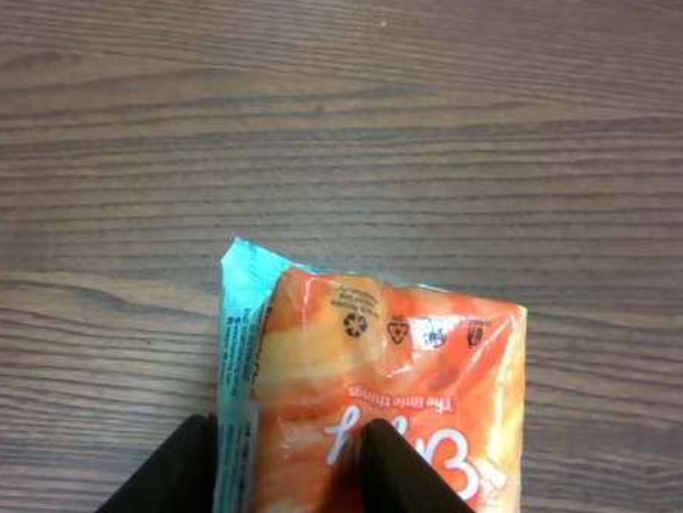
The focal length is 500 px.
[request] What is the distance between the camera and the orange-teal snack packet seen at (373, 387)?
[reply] 9.2 cm
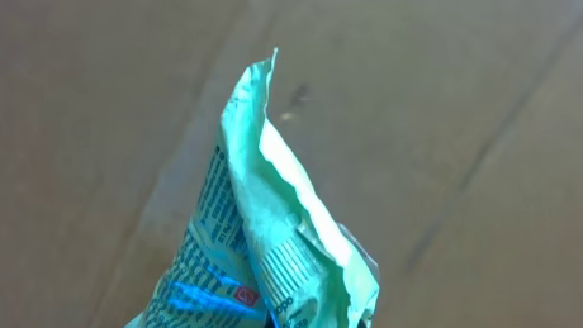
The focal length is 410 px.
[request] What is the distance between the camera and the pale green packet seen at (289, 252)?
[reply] 8.3 cm
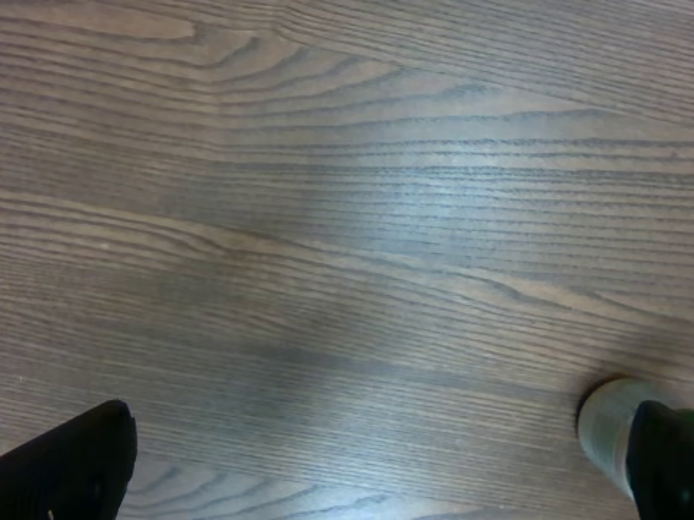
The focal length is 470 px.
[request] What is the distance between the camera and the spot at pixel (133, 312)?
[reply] 31.0 cm
